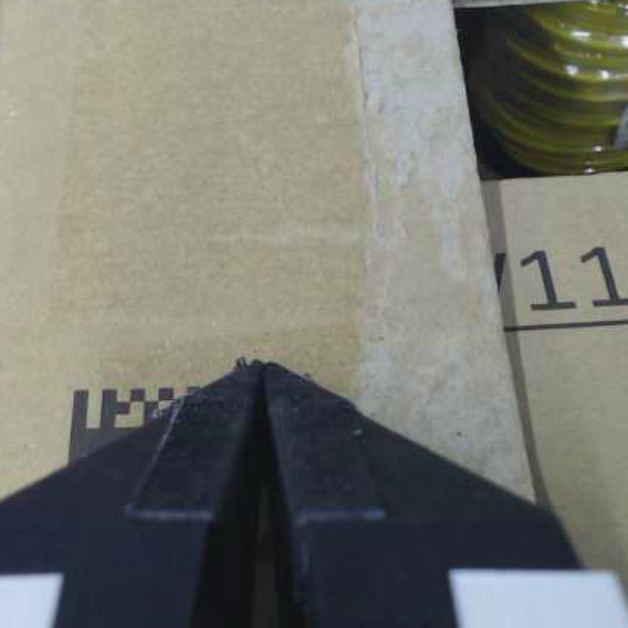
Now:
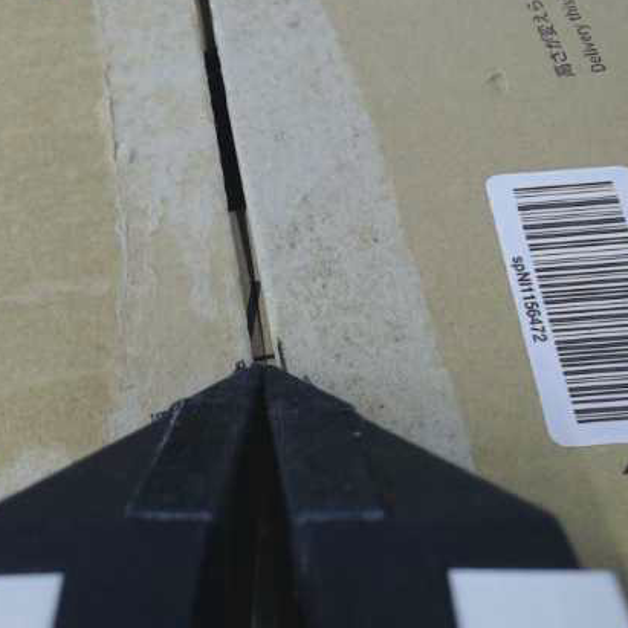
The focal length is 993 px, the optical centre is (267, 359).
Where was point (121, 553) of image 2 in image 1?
on the gripper
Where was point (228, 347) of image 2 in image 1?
[478, 309]
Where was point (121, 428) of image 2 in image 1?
[371, 379]
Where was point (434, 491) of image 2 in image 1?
on the gripper
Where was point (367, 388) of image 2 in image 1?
[618, 369]
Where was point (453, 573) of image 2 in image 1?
on the gripper
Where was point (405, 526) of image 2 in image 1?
on the gripper
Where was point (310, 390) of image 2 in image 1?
on the gripper
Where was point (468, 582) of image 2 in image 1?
on the gripper
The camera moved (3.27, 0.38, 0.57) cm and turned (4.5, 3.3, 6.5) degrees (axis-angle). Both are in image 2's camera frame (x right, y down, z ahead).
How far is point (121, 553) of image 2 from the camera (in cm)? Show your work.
Match in image 1: it moves with the camera, so can't triangulate
Depth by eye ~ 9.0 cm
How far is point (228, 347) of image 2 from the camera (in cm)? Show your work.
Match in image 1: (478, 309)
Lens distortion: small
Without the rotation = (478, 309) rotated by (-4.5, -3.3, -6.5) degrees = (416, 367)
Disparity in x = 416 - 228 = 188 px
Pixels from centre = 416 - 267 = 149 px
Depth = (focal length * move right - pixels from centre * move ahead) / disparity = (993 * 3.27 - 149 * 0.57) / 188 = (3247.11 - 84.93) / 188 = 3162.18 / 188 = 16.8 cm
